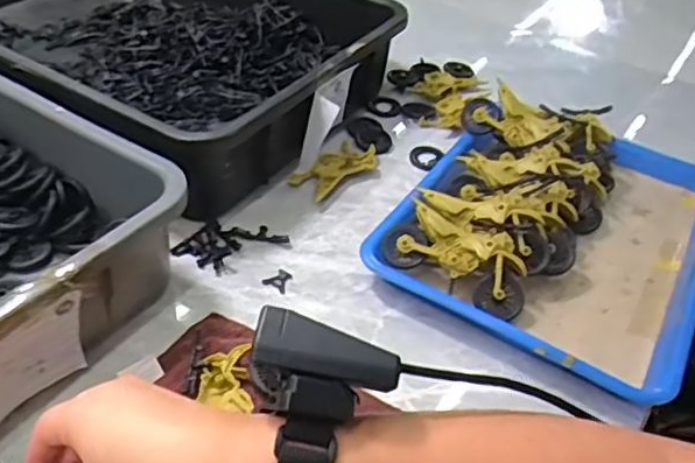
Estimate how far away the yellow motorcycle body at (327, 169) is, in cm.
66.5
